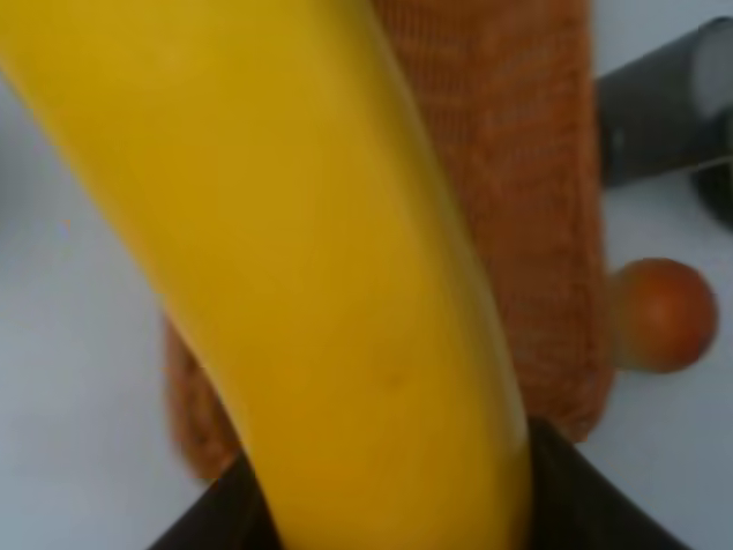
How far off is the basket @ <539, 206> from whoever took this picture?
12.3 in
Depth ordering question: the point at <32, 231> in front of the grey cup @ <660, 106> relative to the camera?
yes
depth of the round orange-red fruit @ <660, 314>
14.4 in
What's the as-the-crow-flies distance from the round orange-red fruit @ <660, 314> to the basket @ <539, 206>?
4.2 in
Kindly provide the distance between the grey cup @ <660, 106> and the point at <31, 170>.
11.0 in
the point at <486, 67> or the point at <31, 170> nearer to camera
the point at <31, 170>
